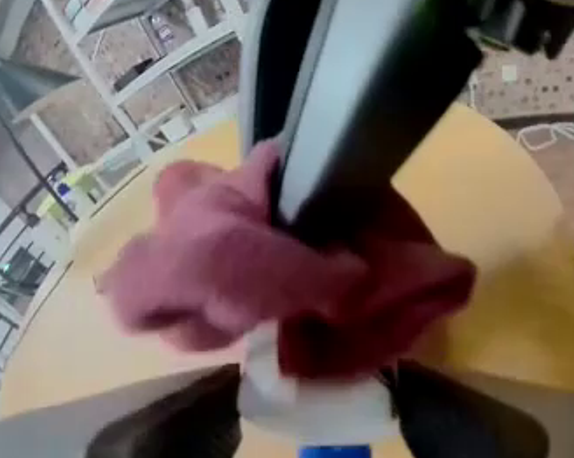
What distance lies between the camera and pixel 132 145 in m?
1.530

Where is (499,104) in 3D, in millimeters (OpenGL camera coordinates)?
(1186, 726, -1141)

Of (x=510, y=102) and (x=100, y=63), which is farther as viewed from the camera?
(x=100, y=63)

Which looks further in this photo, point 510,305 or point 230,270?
point 510,305

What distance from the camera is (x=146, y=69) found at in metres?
1.160

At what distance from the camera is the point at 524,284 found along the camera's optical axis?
0.133 metres

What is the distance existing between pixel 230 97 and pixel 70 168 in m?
2.511

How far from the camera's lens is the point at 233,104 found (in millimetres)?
1270

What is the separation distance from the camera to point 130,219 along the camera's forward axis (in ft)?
1.186

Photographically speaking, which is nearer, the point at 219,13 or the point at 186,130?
the point at 219,13

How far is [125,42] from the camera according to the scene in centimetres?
153.7

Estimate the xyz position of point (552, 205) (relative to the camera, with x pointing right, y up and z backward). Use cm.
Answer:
(21.6, 2.1, -15.5)

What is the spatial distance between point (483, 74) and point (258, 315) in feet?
5.531

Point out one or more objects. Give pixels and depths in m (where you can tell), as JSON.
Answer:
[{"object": "crumpled red cloth", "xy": [266, 273], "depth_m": 0.075}, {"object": "white soap dispenser", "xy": [315, 399]}]

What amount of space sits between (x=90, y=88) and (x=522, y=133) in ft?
10.509

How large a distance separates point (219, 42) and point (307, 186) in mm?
1753

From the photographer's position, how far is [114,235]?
1.148ft

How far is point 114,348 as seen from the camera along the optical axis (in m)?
0.264
